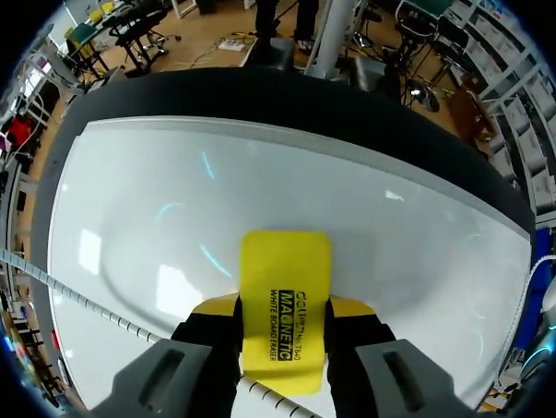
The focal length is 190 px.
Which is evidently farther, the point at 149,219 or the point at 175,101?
the point at 175,101

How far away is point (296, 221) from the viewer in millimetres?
130

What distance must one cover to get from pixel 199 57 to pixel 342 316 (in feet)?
6.260

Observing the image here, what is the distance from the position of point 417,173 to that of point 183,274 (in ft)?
0.685

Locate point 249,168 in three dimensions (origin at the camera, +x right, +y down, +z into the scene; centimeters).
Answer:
(-2.1, -2.9, 13.8)

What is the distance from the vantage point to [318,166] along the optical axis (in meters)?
0.138

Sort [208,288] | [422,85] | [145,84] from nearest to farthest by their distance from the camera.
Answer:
[208,288] < [145,84] < [422,85]

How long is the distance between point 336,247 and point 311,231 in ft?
0.068

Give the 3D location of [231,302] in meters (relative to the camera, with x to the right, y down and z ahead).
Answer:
(-0.023, 0.046, 0.087)

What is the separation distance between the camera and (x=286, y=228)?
0.129m

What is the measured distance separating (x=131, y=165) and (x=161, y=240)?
82 millimetres

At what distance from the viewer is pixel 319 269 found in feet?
0.307

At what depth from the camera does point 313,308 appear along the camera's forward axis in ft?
0.292

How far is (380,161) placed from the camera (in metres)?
0.140

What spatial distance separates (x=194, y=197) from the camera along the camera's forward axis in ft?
0.438

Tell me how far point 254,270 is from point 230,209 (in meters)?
0.053

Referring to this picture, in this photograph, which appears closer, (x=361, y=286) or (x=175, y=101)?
(x=361, y=286)

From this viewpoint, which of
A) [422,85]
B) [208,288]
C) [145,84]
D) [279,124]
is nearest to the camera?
[208,288]

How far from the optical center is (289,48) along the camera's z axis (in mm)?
768

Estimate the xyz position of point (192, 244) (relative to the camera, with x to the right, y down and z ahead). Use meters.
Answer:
(-0.061, 0.025, 0.127)

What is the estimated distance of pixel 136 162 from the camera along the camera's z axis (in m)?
0.141

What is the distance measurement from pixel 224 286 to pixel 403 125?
0.213 meters

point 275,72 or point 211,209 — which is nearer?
point 211,209
